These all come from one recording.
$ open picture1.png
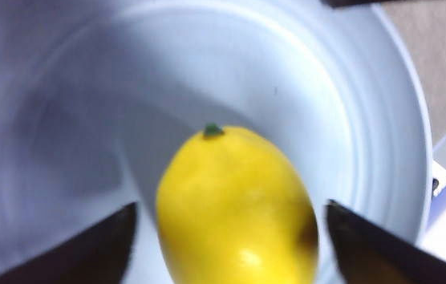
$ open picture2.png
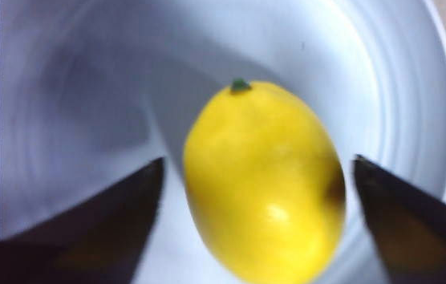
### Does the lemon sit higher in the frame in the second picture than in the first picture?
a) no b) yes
b

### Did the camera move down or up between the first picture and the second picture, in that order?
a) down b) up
a

